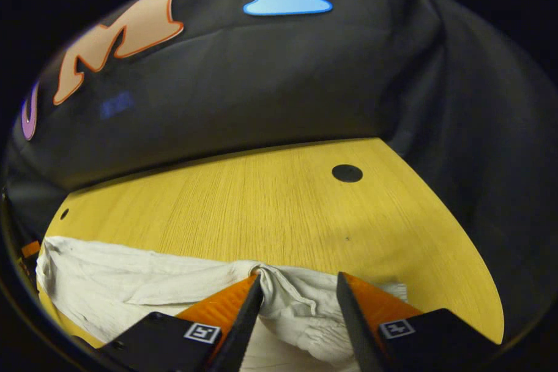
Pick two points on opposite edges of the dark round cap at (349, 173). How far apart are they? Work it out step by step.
Physical span: about 5.8 cm
Edges: (331, 173), (363, 173)
Apparent span = 363 - 331 = 32 px
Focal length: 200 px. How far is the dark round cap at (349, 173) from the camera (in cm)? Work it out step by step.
Distance = focal length * physical span / apparent span = 200 * 5.8 / 32 = 36.2 cm
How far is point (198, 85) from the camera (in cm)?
22.2
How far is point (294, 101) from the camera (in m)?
0.296
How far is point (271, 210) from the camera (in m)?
0.275
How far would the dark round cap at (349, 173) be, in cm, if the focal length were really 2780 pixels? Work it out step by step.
Distance = focal length * physical span / apparent span = 2780 * 5.8 / 32 = 503.9 cm
